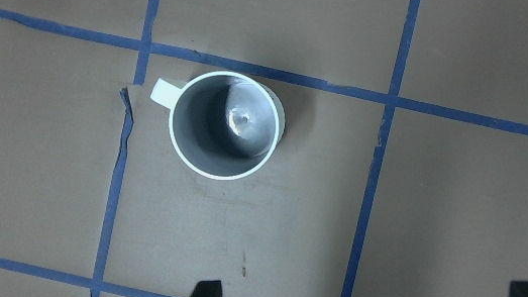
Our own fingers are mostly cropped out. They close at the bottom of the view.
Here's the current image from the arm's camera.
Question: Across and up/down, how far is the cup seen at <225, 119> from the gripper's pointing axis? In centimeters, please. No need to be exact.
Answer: 11 cm left; 3 cm up

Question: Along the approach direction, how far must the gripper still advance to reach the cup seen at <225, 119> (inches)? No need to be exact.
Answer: 12 in

